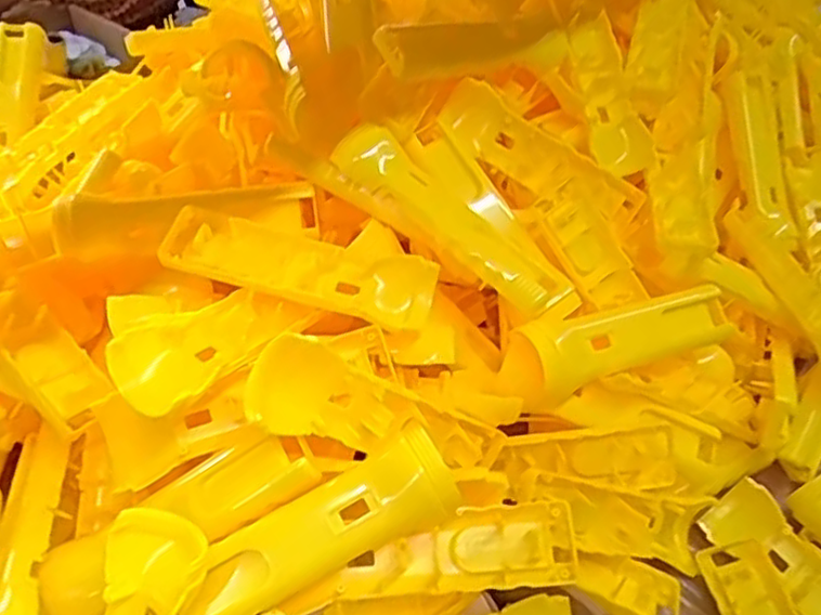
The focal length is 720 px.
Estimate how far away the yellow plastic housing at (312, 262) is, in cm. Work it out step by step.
Opposite edges: (162, 241), (433, 301)
True size ≈ 16.8 cm
Apparent size = √((433 - 162)² + (301 - 241)²) = 278 px
Depth = focal length · true size / apparent size = 720 · 16.8 / 278 = 43.5 cm
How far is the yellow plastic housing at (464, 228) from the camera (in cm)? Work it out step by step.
Opposite edges: (345, 135), (562, 315)
True size ≈ 18.4 cm
Apparent size = √((562 - 345)² + (315 - 135)²) = 282 px
Depth = focal length · true size / apparent size = 720 · 18.4 / 282 = 47.0 cm
